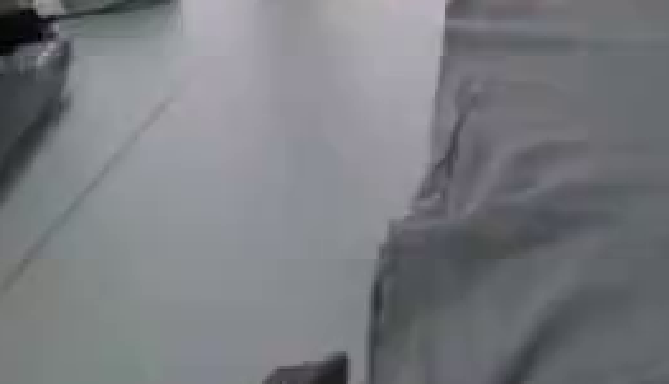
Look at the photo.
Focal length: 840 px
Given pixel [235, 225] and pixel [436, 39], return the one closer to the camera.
Pixel [235, 225].
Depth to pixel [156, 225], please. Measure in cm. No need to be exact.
40 cm.
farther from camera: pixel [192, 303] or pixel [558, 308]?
Pixel [192, 303].
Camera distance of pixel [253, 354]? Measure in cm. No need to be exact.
31 cm.
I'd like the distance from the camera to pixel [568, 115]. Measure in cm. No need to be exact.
43 cm.
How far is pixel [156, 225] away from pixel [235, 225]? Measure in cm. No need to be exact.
4 cm.
